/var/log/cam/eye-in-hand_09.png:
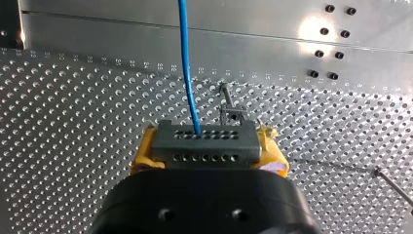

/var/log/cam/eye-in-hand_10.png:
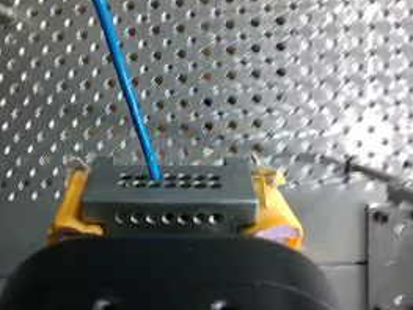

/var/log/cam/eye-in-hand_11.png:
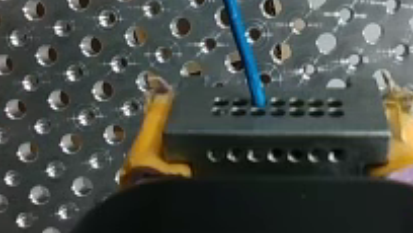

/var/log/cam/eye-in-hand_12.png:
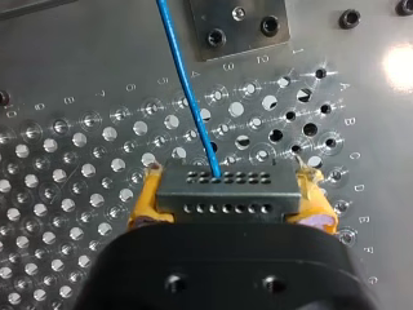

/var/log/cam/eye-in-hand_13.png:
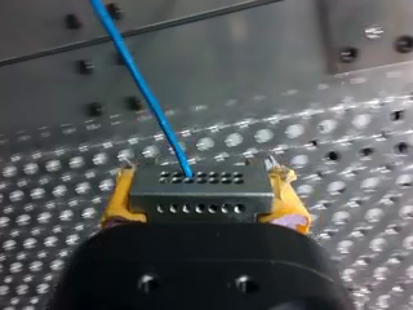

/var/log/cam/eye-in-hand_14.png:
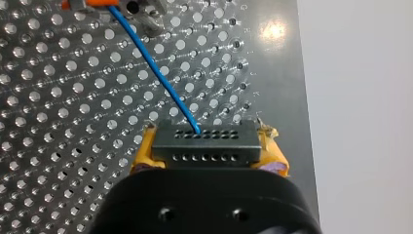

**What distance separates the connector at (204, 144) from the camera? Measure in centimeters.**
11.8

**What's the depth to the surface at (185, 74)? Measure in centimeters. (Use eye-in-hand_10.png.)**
40.7

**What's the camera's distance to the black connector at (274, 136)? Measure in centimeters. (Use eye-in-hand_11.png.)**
11.0

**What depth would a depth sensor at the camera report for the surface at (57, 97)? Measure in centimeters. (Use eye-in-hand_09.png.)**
46.9

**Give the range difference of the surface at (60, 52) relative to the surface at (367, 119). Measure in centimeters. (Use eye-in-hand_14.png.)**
-9.4

